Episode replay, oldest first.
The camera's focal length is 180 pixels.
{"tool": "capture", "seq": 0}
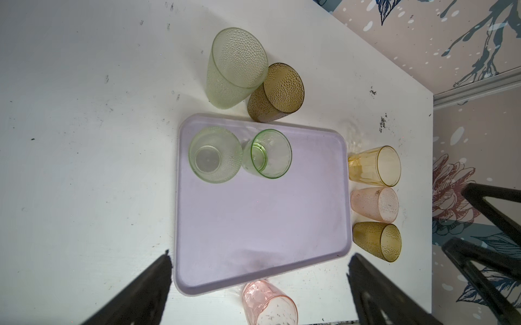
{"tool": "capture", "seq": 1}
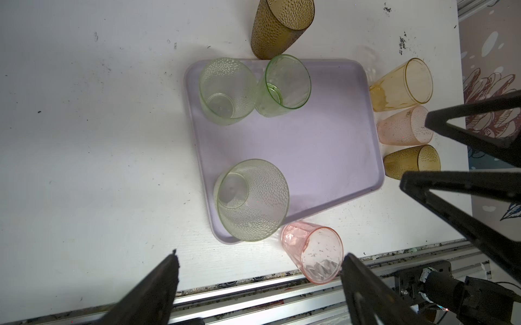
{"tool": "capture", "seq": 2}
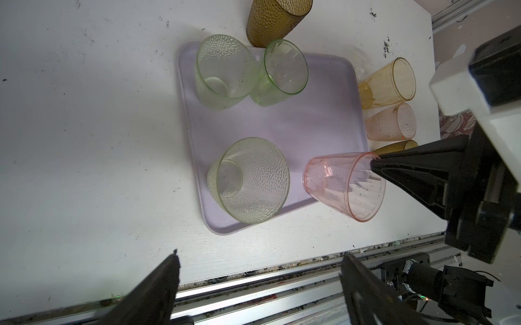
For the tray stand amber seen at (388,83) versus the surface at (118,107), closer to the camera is the surface at (118,107).
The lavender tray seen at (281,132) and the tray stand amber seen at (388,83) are 23.3 cm apart.
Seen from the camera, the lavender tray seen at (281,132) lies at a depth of 33.4 cm.
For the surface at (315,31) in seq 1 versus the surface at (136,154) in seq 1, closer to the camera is the surface at (136,154) in seq 1.
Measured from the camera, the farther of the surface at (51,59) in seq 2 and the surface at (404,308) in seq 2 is the surface at (51,59) in seq 2.
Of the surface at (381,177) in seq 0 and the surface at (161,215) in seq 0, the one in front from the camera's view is the surface at (161,215) in seq 0.
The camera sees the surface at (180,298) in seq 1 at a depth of 27.1 cm.
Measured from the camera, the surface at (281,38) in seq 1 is 26.0 cm away.
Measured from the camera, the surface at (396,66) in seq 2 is 37.8 cm away.
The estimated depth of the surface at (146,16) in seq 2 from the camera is 25.5 cm.
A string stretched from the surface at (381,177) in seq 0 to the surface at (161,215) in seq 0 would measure 43.7 cm.
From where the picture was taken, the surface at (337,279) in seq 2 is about 37.0 cm away.
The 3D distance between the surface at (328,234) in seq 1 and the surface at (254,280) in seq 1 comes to 14.6 cm.
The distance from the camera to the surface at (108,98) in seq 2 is 22.9 cm.
